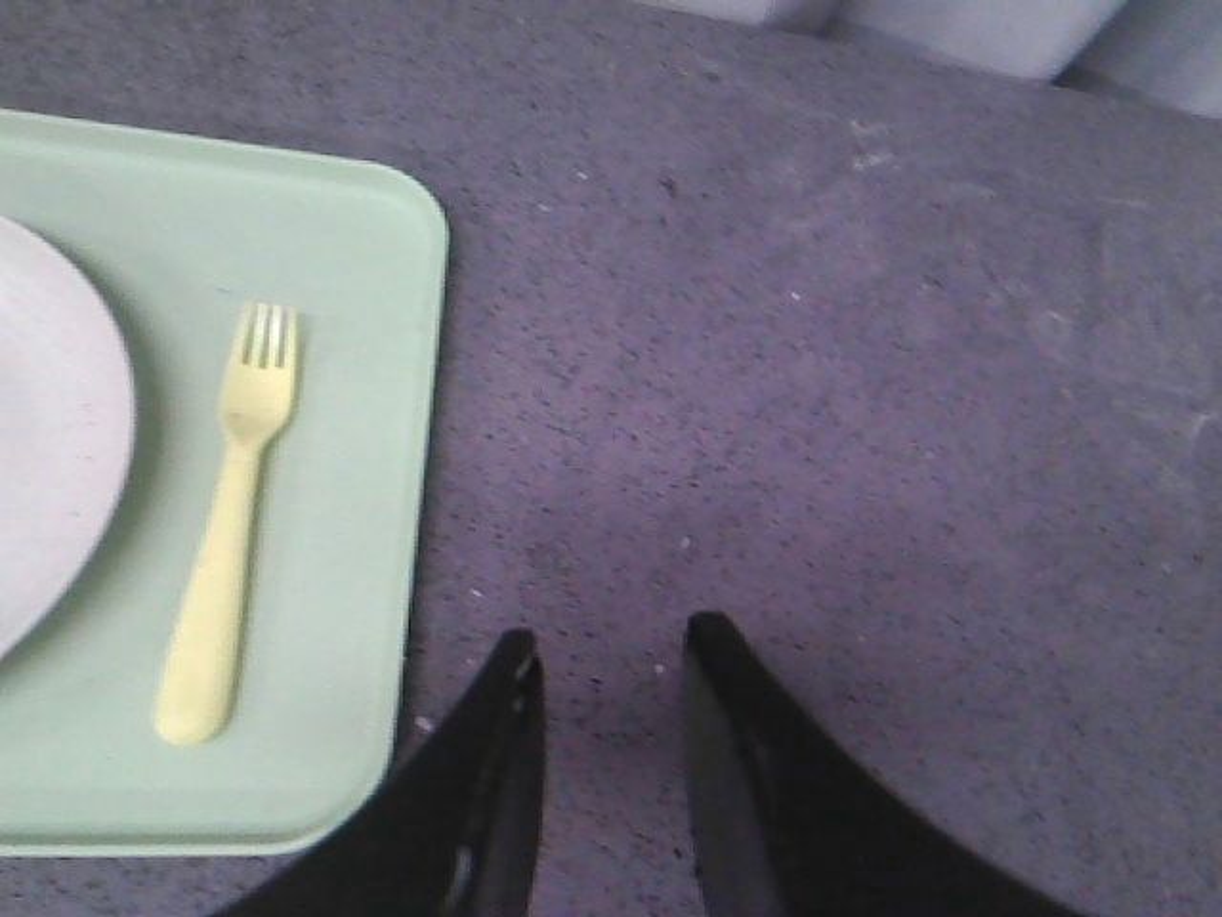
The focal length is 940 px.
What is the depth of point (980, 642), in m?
0.385
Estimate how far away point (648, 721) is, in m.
0.344
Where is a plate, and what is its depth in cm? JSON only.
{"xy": [65, 371], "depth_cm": 34.4}
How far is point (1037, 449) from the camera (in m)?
0.429
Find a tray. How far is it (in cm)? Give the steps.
Position in the image: (188, 228)
Edge pixels: (223, 142), (223, 853)
Size in the image = 853 - 142 = 711 px
Actual size ≈ 26.9 cm
Depth = focal length * actual size / size in the image = 940 * 26.9 / 711 = 35.6 cm
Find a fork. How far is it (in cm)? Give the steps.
Position in the image: (260, 373)
Edge pixels: (185, 744), (276, 306)
Size in the image = sqrt((276 - 185)^2 + (744 - 306)^2) = 447 px
Actual size ≈ 16.5 cm
Depth = focal length * actual size / size in the image = 940 * 16.5 / 447 = 34.7 cm
